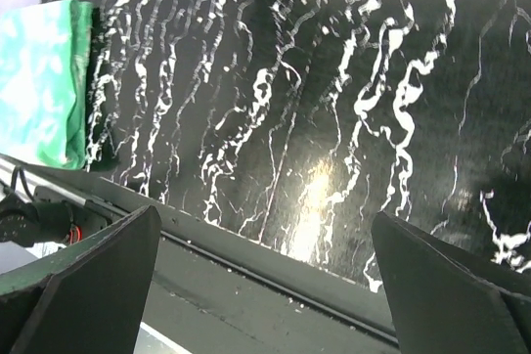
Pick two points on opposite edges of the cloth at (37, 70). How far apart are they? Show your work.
Real size ≈ 27.5 cm
Opposite edges: (33, 163), (41, 3)
Size in the image = √((41 - 33)² + (163 - 3)²) = 160 px
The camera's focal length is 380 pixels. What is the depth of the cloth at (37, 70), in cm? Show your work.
Distance = focal length · real size / size in the image = 380 · 27.5 / 160 = 65.3 cm
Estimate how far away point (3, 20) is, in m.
0.698
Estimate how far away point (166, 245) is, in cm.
51.7
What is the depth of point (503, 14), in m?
0.347
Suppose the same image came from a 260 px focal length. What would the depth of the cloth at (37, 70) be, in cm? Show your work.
Distance = focal length · real size / size in the image = 260 · 27.5 / 160 = 44.7 cm
